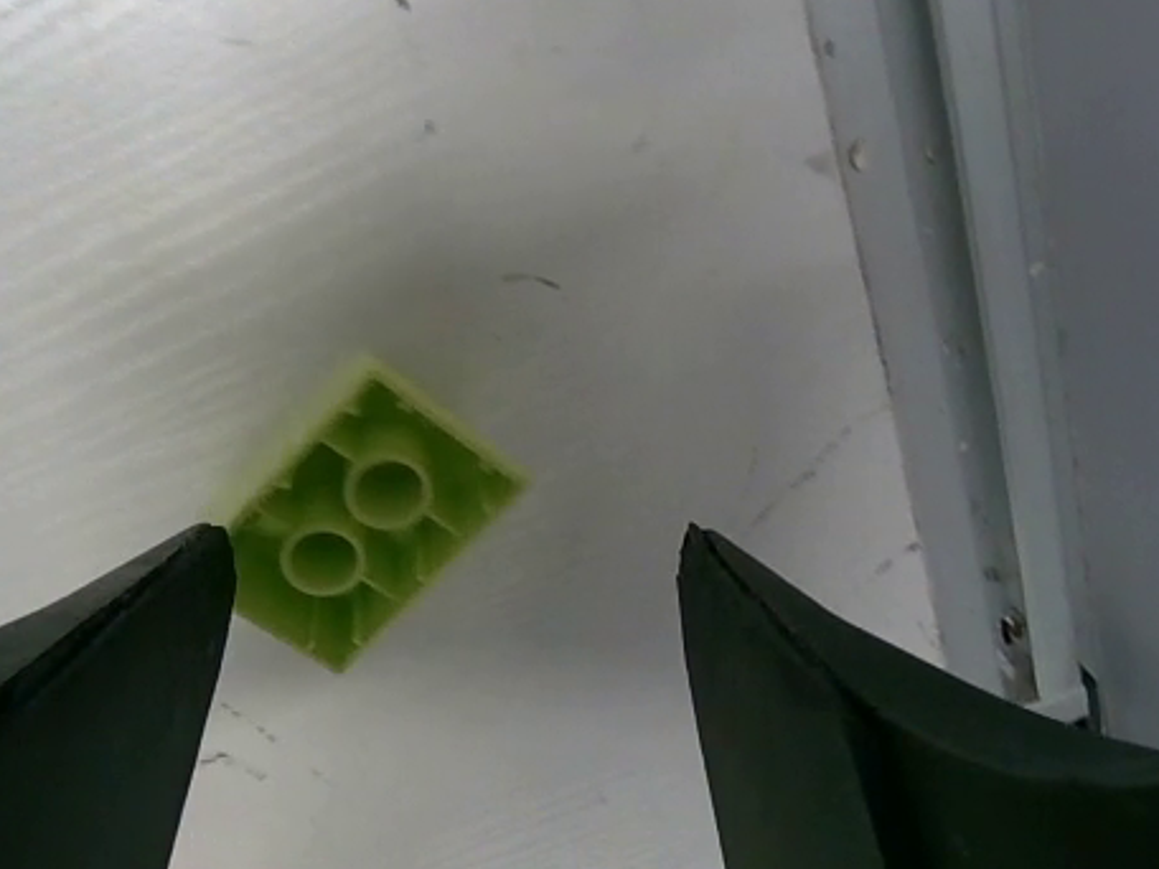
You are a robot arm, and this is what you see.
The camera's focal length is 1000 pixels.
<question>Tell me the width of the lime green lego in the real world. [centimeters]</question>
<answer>about 3.1 cm</answer>
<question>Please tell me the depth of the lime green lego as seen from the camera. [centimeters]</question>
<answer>about 15.5 cm</answer>
